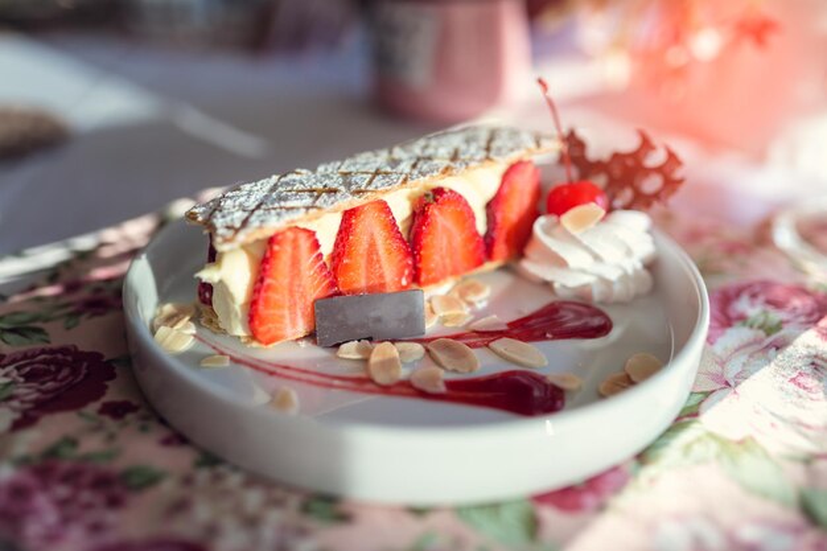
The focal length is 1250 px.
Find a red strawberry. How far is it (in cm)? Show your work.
Position in the image: (288, 287)
Edges: (271, 344), (305, 230)
Size in pixels = sqrt((305 - 271)^2 + (344 - 230)^2) = 119 px
Physical size ≈ 4.0 cm
Distance from the camera = focal length * physical size / size in pixels = 1250 * 4.0 / 119 = 42.0 cm
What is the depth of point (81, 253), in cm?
49.2
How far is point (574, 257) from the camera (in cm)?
46.2
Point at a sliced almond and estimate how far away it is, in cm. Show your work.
Position in the image: (518, 352)
Edges: (489, 342), (547, 362)
Size in pixels = sqrt((547 - 489)^2 + (362 - 342)^2) = 61 px
Physical size ≈ 2.1 cm
Distance from the camera = focal length * physical size / size in pixels = 1250 * 2.1 / 61 = 43.0 cm
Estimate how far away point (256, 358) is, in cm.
41.8
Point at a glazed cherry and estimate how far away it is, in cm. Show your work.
Position in the image: (575, 197)
Edges: (546, 201), (605, 193)
Size in pixels = sqrt((605 - 546)^2 + (201 - 193)^2) = 60 px
Physical size ≈ 2.3 cm
Distance from the camera = focal length * physical size / size in pixels = 1250 * 2.3 / 60 = 47.9 cm
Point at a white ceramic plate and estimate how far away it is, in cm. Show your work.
Position in the image: (418, 426)
Edges: (144, 390), (683, 398)
Size in pixels = sqrt((683 - 144)^2 + (398 - 390)^2) = 539 px
Physical size ≈ 16.1 cm
Distance from the camera = focal length * physical size / size in pixels = 1250 * 16.1 / 539 = 37.3 cm
